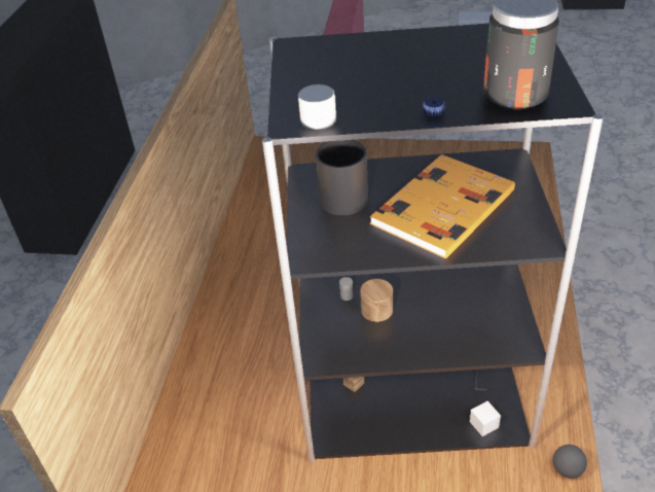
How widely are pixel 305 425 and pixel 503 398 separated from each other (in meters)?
0.398

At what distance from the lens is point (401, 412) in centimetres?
143.2

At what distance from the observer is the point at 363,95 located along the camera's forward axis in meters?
0.985

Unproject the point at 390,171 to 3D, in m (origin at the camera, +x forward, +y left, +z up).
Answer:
(1.241, -0.103, 0.122)

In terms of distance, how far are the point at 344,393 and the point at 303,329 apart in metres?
0.238

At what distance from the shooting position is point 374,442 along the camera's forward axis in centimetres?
138.6

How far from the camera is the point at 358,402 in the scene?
1.454 meters

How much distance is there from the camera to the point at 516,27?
86.5cm

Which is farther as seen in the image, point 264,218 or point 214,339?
point 264,218

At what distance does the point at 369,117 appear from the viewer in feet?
3.095

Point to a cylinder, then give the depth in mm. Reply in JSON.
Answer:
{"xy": [346, 288], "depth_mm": 1325}

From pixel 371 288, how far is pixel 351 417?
288 mm

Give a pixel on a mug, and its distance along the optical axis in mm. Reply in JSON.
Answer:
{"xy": [342, 181], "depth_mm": 1120}

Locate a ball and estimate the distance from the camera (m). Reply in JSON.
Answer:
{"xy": [570, 461], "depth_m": 1.282}

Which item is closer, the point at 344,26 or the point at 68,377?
the point at 68,377

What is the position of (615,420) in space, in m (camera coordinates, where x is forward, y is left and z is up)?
(2.103, -0.800, -0.484)

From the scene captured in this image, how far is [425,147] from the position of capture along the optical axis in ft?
6.872

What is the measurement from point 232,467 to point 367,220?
1.791 ft

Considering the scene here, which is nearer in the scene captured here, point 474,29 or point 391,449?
point 474,29

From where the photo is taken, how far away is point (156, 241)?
1.460m

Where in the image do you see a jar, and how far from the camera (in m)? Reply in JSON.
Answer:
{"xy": [520, 51], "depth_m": 0.879}
